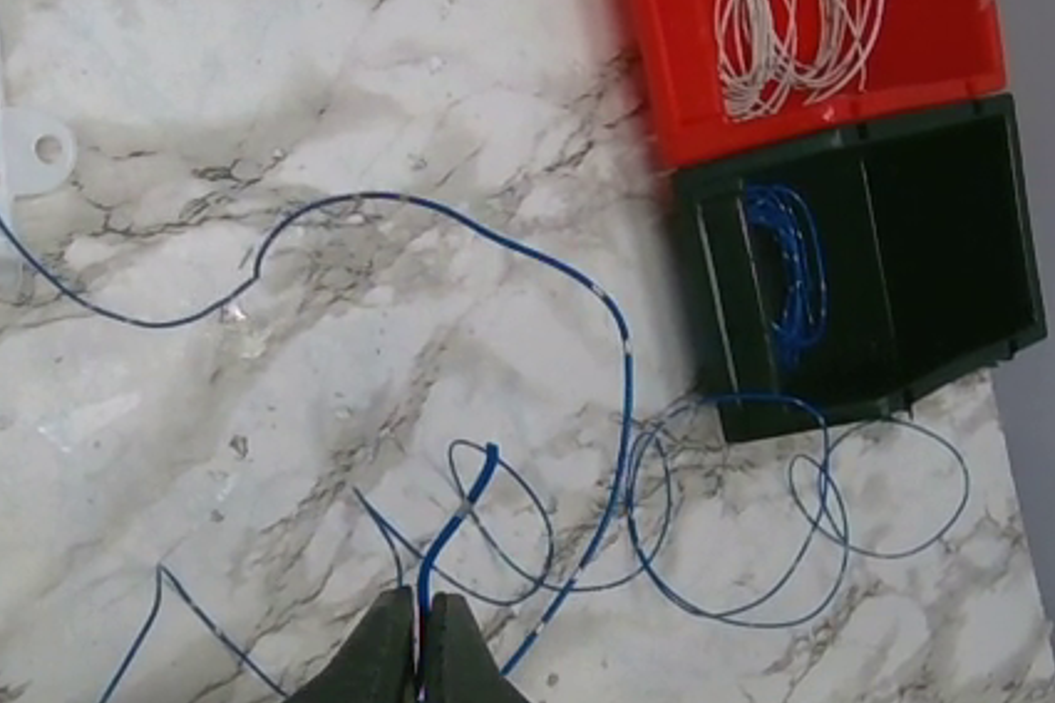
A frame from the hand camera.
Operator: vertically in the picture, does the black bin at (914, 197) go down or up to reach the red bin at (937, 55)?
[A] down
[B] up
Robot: B
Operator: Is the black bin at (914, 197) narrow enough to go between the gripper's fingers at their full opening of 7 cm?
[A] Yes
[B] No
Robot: B
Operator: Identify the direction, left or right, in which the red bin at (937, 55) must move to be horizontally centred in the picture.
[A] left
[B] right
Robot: A
